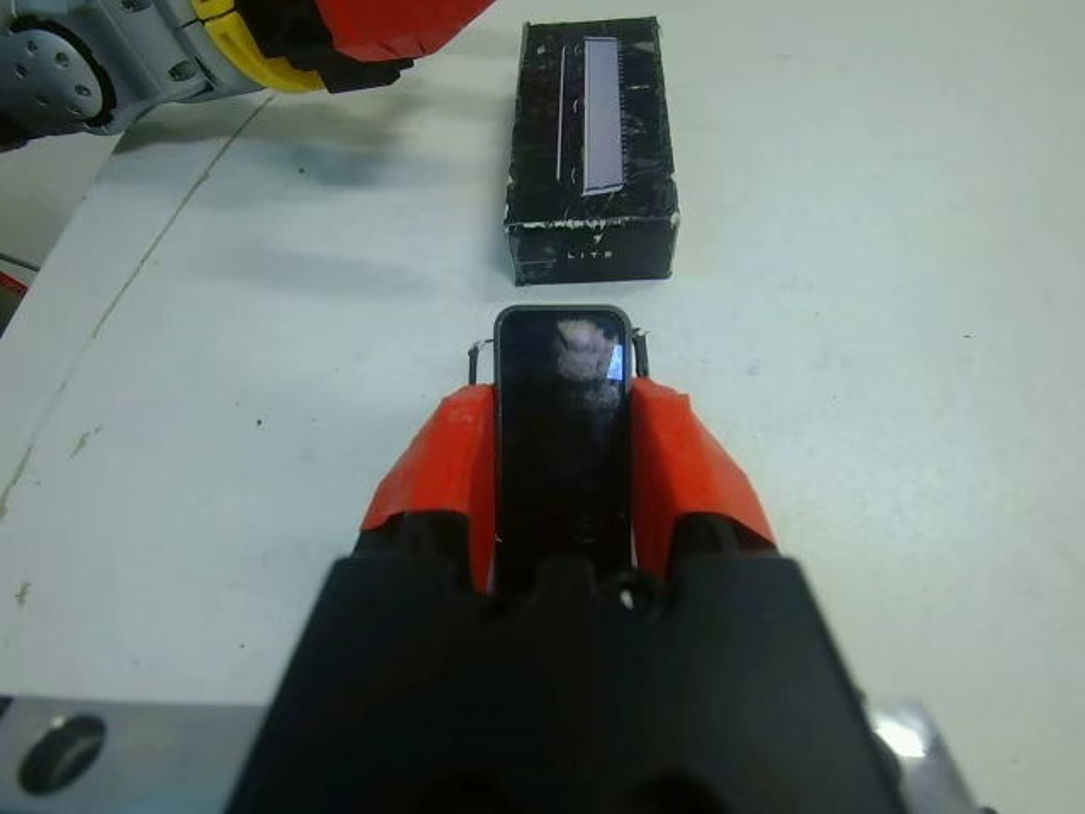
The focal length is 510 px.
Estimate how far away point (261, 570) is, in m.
0.142
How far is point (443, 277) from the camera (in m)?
0.180
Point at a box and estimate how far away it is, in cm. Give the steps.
Pixel: (594, 195)
Edges: (510, 155), (669, 147)
Size in the image = √((669 − 510)² + (155 − 147)²) = 159 px
Actual size ≈ 5.2 cm
Distance = focal length × actual size / size in the image = 510 × 5.2 / 159 = 16.7 cm
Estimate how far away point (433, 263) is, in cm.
18.3
